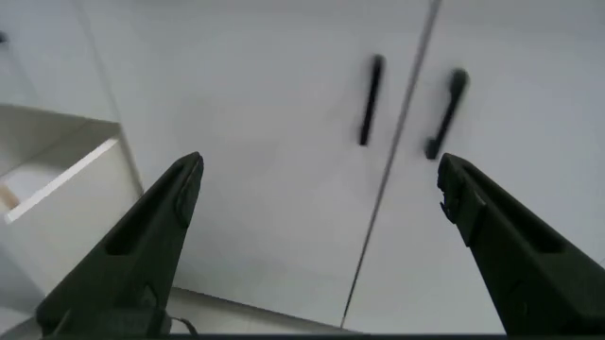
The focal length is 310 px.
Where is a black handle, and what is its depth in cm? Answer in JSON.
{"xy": [371, 99], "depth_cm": 34.8}
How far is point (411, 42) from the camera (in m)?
0.325
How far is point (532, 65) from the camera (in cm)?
31.8
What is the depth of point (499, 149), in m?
0.385
